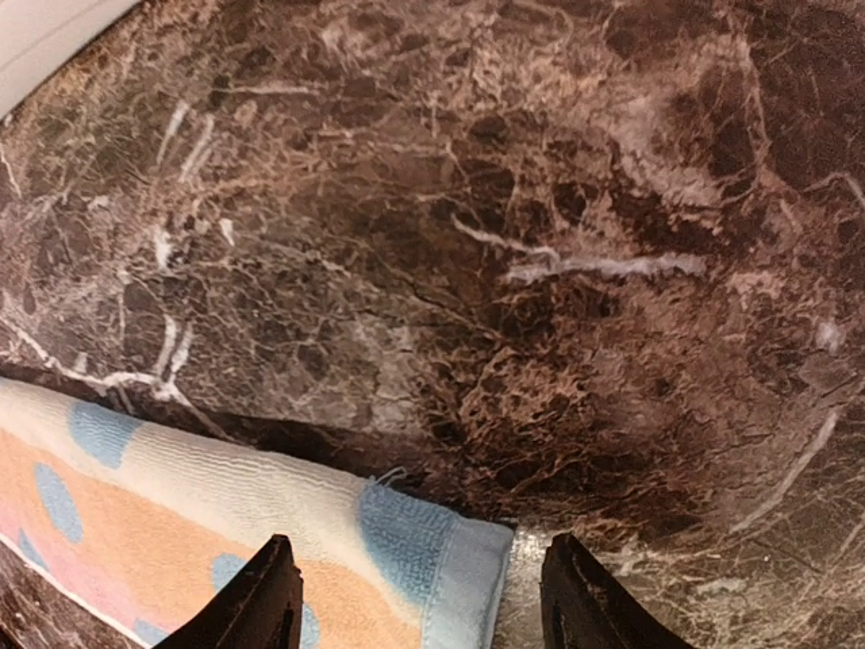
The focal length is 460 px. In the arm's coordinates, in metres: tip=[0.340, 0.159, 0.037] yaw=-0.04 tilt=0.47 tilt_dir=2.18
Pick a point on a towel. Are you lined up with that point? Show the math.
Towel: pixel (137, 514)
Where the gripper would land: (434, 538)
Gap right in the image ≈ -0.120 m
Gap up in the image ≈ -0.025 m (measured in the arm's xy plane; from this camera angle, the point appears above the landing spot)
Image right, in the arm's axes = (cos(yaw), sin(yaw)) = (cos(-0.04), sin(-0.04)) = (0.999, -0.040)
Image up, in the arm's axes = (-sin(yaw), cos(yaw)) = (0.040, 0.999)
Move = gap right * image right + gap up * image up = -0.120 * (0.999, -0.040) + (-0.025) * (0.040, 0.999) = (-0.121, -0.020) m
New position = tip + move = (0.340, 0.159) + (-0.121, -0.020) = (0.219, 0.139) m
Distance to move = sqrt((-0.121)^2 + (-0.020)^2) = 0.123 m
Lined up (within 0.02 m)? 0.123 >= 0.02, so no
